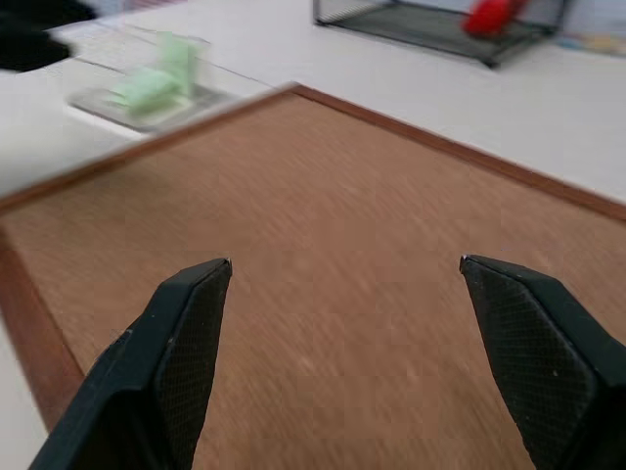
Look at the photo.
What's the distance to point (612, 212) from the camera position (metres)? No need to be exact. 0.22
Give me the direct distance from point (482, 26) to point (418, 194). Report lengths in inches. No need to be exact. 15
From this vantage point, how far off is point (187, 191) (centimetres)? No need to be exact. 25
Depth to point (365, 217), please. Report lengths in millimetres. 226
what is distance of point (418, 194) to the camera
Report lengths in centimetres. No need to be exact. 24
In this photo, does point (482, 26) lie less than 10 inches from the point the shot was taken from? no
